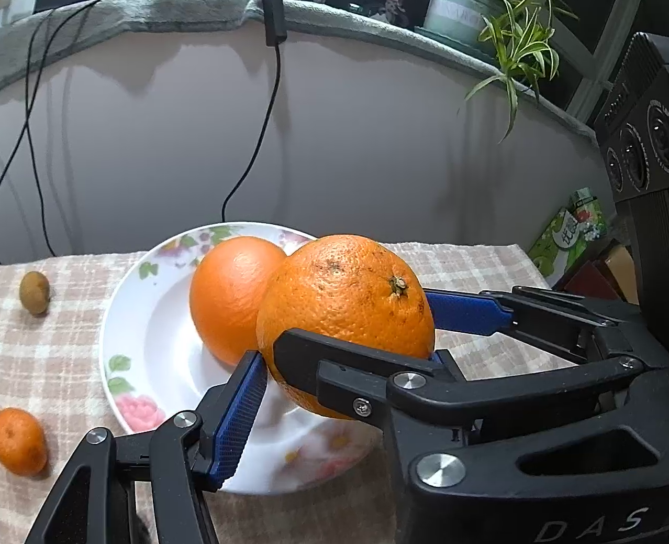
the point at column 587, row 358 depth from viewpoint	0.09 m.
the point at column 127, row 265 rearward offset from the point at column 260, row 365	0.11 m.
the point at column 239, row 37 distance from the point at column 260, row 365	0.30 m.
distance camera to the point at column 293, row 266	0.11 m.
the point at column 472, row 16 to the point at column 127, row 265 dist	0.51 m.
